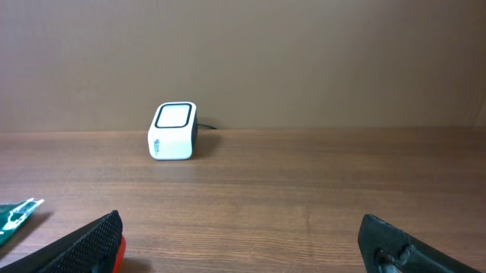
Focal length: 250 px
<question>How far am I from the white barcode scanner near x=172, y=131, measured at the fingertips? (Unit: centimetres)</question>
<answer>42.4</answer>
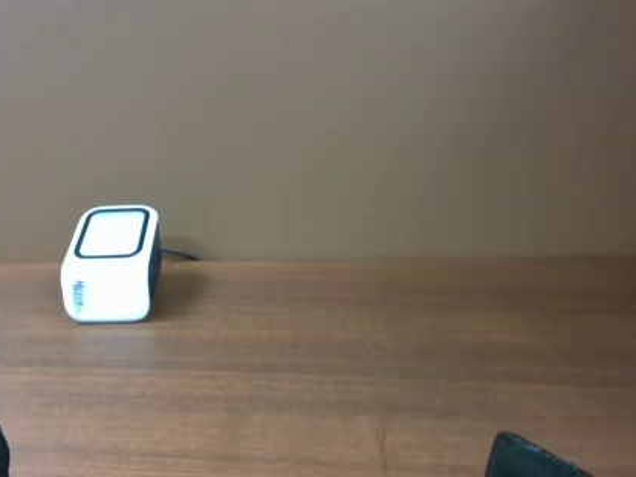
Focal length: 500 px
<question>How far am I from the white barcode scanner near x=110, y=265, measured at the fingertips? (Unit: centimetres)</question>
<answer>42.4</answer>
